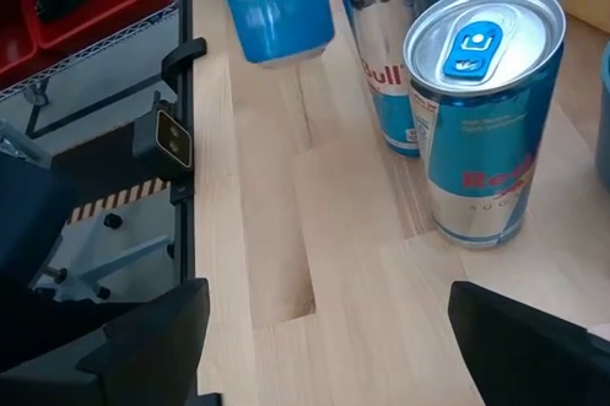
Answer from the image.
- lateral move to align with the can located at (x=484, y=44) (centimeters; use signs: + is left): -6
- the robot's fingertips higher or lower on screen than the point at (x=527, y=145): lower
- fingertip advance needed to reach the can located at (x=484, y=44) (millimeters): 56
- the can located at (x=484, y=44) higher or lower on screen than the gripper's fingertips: higher
